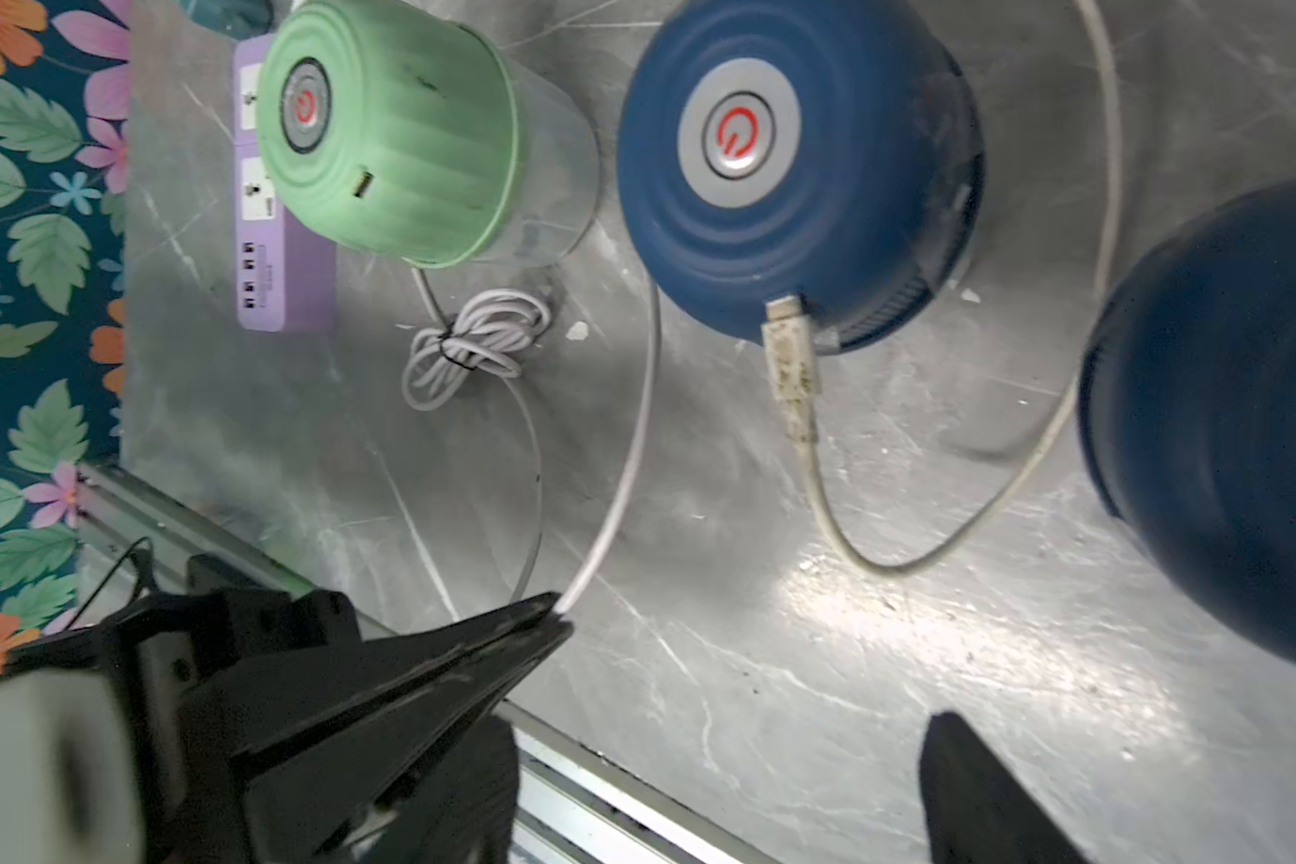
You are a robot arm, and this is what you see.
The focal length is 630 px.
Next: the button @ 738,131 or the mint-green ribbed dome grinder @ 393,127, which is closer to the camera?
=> The button, I think.
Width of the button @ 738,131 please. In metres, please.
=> Close to 0.016 metres.
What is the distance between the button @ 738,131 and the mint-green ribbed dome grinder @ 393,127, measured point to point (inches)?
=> Around 5.2 inches.
